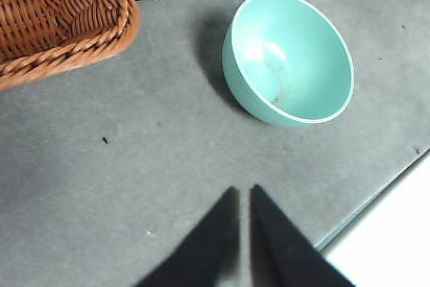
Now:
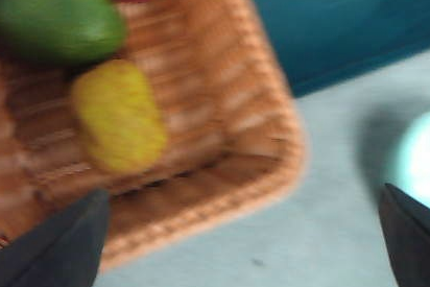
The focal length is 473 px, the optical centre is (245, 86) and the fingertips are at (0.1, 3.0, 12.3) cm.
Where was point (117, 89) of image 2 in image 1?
out of view
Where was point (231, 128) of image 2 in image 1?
[64, 14]
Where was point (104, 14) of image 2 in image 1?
out of view
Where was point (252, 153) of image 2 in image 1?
[86, 29]
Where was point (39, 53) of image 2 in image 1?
out of view
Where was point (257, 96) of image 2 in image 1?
out of view
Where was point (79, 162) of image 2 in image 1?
out of view
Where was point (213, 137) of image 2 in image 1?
[47, 26]
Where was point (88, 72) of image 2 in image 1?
out of view
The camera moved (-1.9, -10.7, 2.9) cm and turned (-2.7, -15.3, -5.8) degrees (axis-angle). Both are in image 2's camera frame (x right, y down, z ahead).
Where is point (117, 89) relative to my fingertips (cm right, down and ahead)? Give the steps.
Match in image 1: out of view, so can't triangulate
Estimated depth ≈ 28.3 cm
Right of the camera = (x - centre x) × depth / focal length = (117 - 245) × 28.3 / 473 = -7.7 cm
Down from the camera = (y - centre y) × depth / focal length = (89 - 86) × 28.3 / 473 = 0.2 cm
Offset = (right, down, depth) - fingertips = (-7.7, 0.2, 28.3) - (0.1, 3.0, 12.3) = (-7.8, -2.8, 16.0) cm
Would the fingertips close on that exact spot? no
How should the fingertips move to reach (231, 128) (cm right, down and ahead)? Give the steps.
Match in image 1: (64, 14)
Lens distortion: small
With the camera's turn undone = (64, 14) rotated by (2.7, 15.3, 5.8) degrees = (206, -15)
Parallax in y = -15 - 128 = -143 px
Pixels from centre = -15 - 86 = -101 px
Depth = (focal length × move down - pixels from centre × move ahead) / parallax = (473 × (-10.7) - (-101) × 2.9) / (-143) = (-5061.1 - (-292.9)) / (-143) = -4768.2 / (-143) = 33.3 cm
Right of the camera = (x - centre x) × depth / focal length = (231 - 245) × 33.3 / 473 = -1.0 cm
Down from the camera = (y - centre y) × depth / focal length = (128 - 86) × 33.3 / 473 = 3.0 cm
Offset = (right, down, depth) - fingertips = (-1.0, 3.0, 33.3) - (0.1, 3.0, 12.3) = (-1.1, 0.0, 21.0) cm
Would the fingertips close on that exact spot? no
